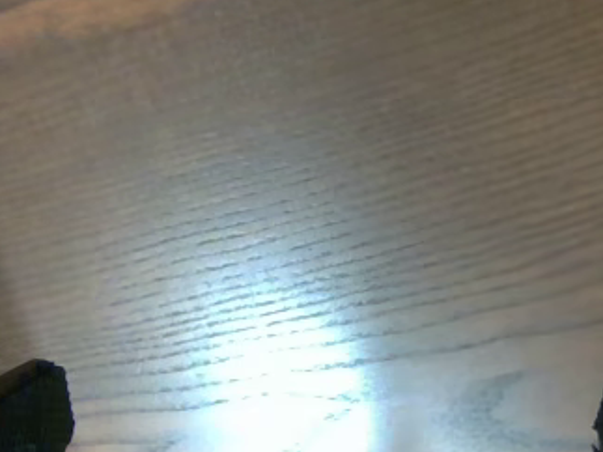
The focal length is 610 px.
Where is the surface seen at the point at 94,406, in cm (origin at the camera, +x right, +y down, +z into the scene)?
(-9.6, 8.3, 28.9)

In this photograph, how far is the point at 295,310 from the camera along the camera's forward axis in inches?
10.41

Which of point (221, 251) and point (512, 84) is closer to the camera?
point (512, 84)

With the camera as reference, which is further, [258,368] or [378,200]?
[258,368]

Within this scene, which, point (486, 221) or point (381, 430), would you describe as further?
point (381, 430)

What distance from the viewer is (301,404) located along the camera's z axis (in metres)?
0.278

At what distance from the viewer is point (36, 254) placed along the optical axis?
0.885 ft

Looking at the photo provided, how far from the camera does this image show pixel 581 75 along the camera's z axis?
0.732ft

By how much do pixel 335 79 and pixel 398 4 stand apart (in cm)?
3.7

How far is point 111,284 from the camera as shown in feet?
0.887

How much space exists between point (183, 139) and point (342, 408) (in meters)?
0.137

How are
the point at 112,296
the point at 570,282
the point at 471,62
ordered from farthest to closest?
the point at 112,296 → the point at 570,282 → the point at 471,62

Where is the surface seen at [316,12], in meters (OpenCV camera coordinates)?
(0.006, -0.082, 0.227)

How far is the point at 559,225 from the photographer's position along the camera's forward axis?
241 mm

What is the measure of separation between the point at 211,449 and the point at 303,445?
0.141 feet

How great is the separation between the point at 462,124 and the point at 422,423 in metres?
0.134

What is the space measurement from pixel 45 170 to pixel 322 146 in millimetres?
117

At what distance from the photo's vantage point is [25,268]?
0.893 ft

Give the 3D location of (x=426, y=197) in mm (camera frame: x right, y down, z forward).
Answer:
(51, -12, 243)

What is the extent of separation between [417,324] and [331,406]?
55 mm

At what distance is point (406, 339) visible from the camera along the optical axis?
0.862ft

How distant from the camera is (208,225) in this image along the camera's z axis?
25.7cm

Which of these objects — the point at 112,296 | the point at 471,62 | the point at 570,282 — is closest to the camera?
the point at 471,62
